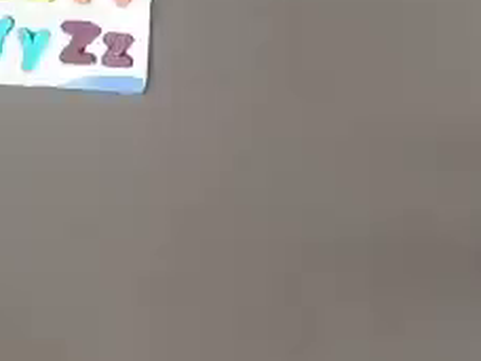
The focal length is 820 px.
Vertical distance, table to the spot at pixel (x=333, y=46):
0.0 cm.
